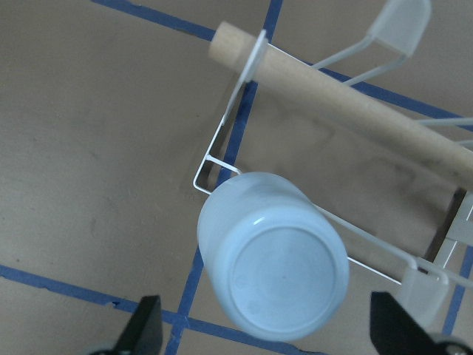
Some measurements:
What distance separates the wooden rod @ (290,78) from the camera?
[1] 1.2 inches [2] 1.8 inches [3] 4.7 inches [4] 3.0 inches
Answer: 3
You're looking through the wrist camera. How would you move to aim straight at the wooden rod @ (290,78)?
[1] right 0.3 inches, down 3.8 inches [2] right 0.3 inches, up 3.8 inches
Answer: 2
